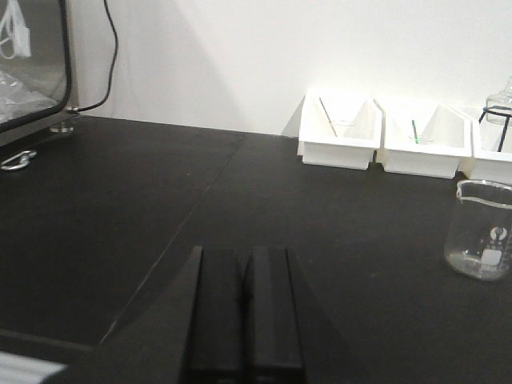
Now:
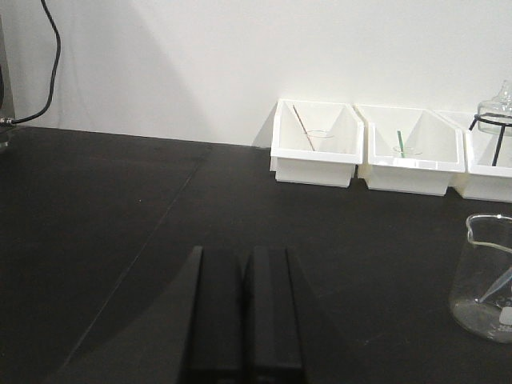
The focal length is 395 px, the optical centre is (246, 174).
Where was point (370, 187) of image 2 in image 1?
[386, 170]
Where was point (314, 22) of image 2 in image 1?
[339, 24]
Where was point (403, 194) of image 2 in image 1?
[416, 176]
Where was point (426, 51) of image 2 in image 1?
[441, 50]
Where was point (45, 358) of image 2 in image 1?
[136, 272]
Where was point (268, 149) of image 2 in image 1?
[296, 137]
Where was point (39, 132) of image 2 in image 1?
[96, 120]
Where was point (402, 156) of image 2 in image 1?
[416, 142]
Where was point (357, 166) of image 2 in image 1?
[375, 152]
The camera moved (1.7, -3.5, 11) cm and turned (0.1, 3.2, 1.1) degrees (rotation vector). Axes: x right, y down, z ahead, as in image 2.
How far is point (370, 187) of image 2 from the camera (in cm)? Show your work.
In image 1: (386, 170)
Lens distortion: small
Corrected for the turn = (386, 170) rotated by (-0.1, -3.2, -1.1) degrees = (362, 168)
Disparity in y = 168 - 187 = -19 px
Pixels from centre = 168 - 174 = -6 px
Depth = (focal length * move down - pixels from centre * move ahead) / disparity = (395 * (-3.5) - (-6) * 11) / (-19) = (-1382.5 - (-66)) / (-19) = -1316.5 / (-19) = 69.3 cm
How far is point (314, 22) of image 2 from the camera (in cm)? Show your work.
In image 1: (339, 24)
Lens distortion: small
Corrected for the turn = (339, 24) rotated by (-0.1, -3.2, -1.1) degrees = (313, 25)
Disparity in y = 25 - 22 = 3 px, too small to triangulate
Estimated depth: about 80.1 cm
